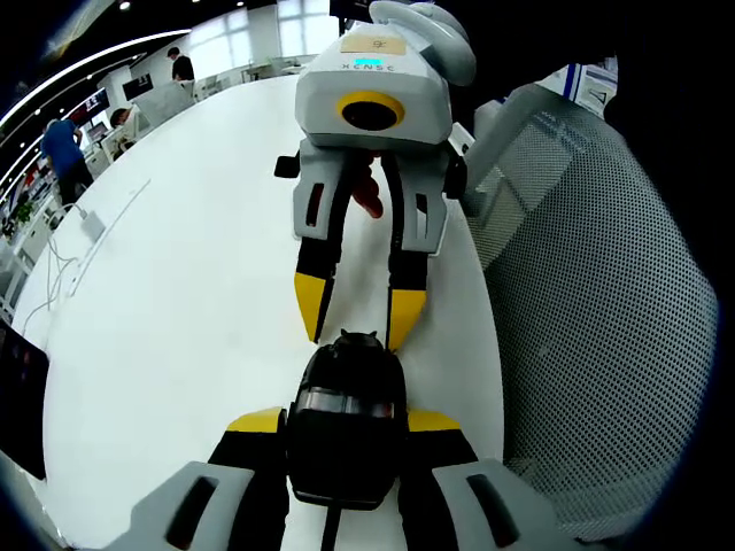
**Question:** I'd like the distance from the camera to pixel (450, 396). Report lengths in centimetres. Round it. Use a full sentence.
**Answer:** Relative to the camera, pixel (450, 396) sits at a depth of 15 cm.

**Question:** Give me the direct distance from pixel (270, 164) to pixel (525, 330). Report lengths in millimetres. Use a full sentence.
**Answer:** Taking depth into account, pixel (270, 164) and pixel (525, 330) are 389 mm apart.

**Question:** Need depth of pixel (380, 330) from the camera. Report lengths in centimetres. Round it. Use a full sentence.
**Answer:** Pixel (380, 330) lies at roughly 18 cm from the camera.

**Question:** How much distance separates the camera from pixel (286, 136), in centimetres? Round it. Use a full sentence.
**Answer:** The z-distance from the camera to pixel (286, 136) is 39 cm.

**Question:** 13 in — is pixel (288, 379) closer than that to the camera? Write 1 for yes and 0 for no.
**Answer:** 1

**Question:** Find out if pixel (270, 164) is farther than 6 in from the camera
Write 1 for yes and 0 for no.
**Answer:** 1

